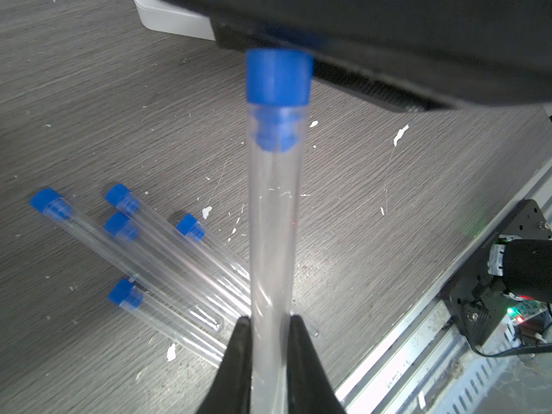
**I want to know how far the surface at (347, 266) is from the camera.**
Around 23.9 cm.

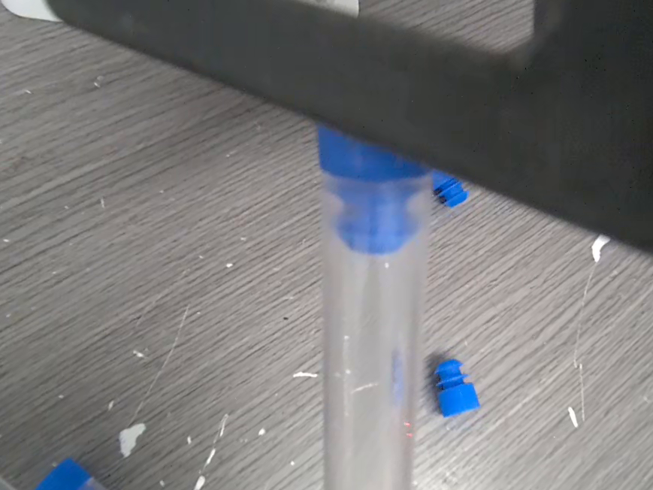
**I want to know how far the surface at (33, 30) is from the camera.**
Around 21.3 cm.

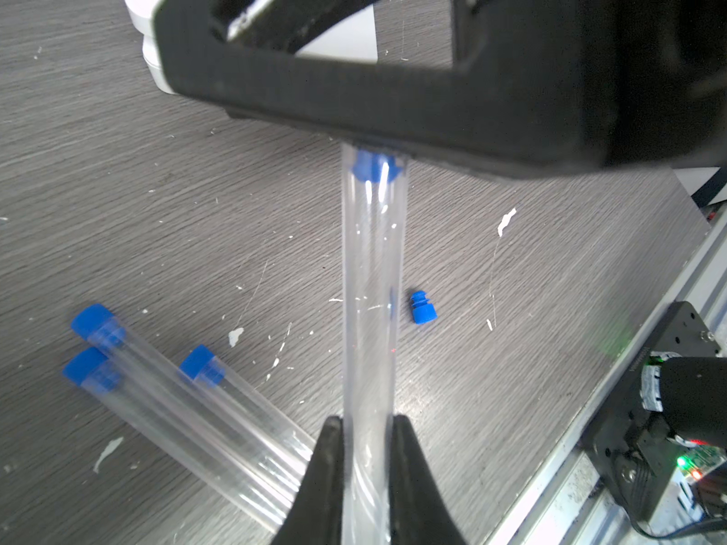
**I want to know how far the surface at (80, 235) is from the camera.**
Around 16.4 cm.

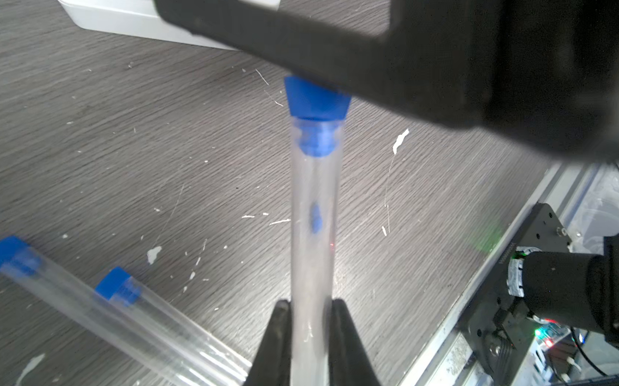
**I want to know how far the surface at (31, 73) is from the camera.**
Around 15.2 cm.

